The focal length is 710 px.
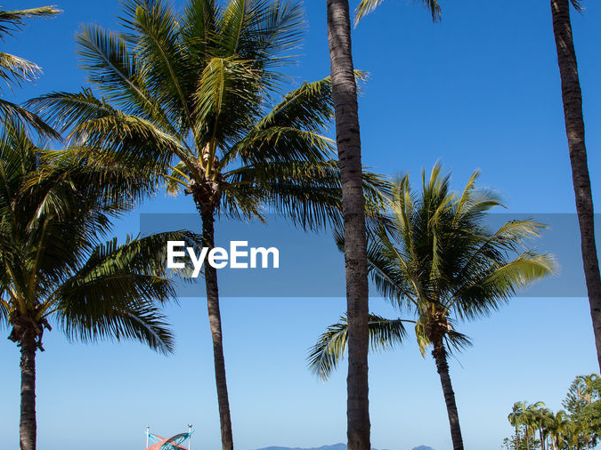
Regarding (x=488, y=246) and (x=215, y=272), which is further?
(x=488, y=246)

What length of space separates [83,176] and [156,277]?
273 cm

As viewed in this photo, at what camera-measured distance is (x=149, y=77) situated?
1578cm

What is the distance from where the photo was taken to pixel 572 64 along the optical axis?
11574mm

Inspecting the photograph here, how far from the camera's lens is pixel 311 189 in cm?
1554

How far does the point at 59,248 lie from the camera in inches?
590

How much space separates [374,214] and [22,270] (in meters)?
7.28

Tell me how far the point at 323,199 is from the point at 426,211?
17.9 feet

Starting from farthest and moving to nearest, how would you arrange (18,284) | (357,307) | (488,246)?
(488,246)
(18,284)
(357,307)

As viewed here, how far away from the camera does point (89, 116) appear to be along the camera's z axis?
49.5 ft

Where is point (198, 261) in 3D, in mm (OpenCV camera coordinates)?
(-2177, 798, 15302)

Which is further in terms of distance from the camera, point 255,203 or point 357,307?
point 255,203

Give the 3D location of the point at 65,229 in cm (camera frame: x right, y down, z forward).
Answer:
(-505, 11, 1541)

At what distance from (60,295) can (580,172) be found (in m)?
10.2

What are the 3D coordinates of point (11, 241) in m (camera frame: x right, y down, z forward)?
(-5.78, 0.34, 14.34)

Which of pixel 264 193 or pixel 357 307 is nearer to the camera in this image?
pixel 357 307

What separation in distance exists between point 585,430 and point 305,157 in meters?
68.5

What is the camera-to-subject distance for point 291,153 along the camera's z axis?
1552 centimetres

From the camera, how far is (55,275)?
1518 centimetres

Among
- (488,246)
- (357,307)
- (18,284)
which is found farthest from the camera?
(488,246)

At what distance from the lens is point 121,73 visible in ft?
51.7

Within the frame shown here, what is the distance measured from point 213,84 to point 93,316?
544 cm

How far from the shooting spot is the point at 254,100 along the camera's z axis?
50.3 ft
